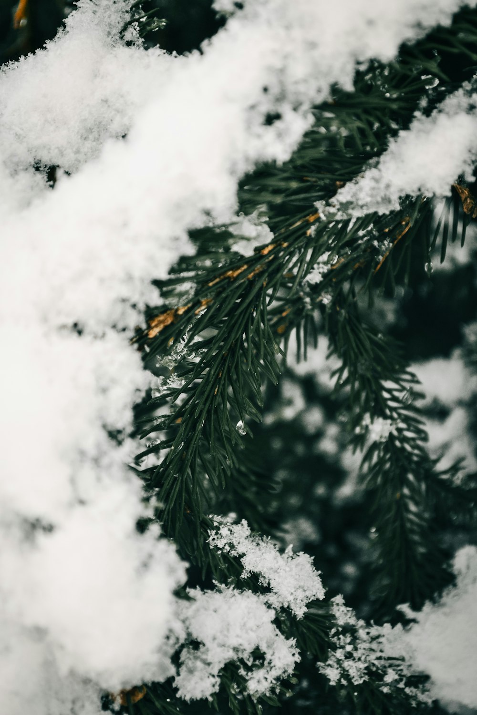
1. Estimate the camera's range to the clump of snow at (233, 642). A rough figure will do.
Close to 21 cm.
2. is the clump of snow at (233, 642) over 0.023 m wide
yep
